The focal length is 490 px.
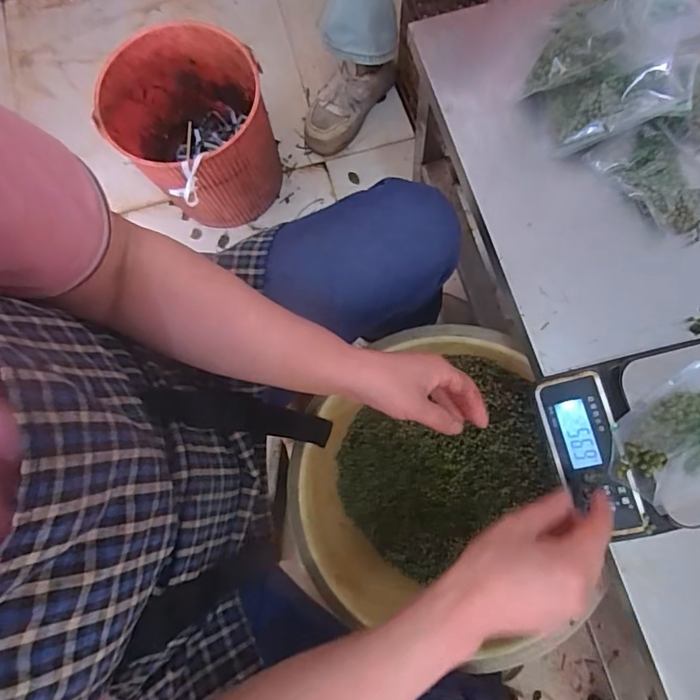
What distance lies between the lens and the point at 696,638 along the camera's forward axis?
43.0 centimetres

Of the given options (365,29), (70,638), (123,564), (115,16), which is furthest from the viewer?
(115,16)

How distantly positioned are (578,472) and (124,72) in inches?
36.23

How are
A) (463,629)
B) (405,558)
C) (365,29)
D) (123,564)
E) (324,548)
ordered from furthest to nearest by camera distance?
1. (365,29)
2. (405,558)
3. (324,548)
4. (463,629)
5. (123,564)

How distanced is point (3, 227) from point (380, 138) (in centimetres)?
91.6

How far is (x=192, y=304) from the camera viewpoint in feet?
1.30

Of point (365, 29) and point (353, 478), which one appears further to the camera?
point (365, 29)

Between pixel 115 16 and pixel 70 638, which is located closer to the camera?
pixel 70 638

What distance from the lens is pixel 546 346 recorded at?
0.49m

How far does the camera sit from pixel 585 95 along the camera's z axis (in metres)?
0.49

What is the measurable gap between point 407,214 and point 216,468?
0.937ft

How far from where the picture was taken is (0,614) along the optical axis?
0.697 feet

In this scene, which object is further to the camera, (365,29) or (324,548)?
(365,29)

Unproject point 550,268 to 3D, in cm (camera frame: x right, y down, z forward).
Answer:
(21.0, -8.5, 49.6)

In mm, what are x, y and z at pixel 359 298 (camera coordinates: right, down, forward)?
(10, -50, 467)

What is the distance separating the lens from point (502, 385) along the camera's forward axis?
601 mm

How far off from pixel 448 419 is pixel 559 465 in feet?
0.37

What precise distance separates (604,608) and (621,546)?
0.861 ft

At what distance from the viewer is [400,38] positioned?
0.95 meters

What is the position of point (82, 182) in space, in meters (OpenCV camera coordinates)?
(-0.175, -0.112, 0.332)

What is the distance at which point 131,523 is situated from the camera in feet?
0.87

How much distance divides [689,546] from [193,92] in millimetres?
1041

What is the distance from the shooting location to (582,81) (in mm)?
487
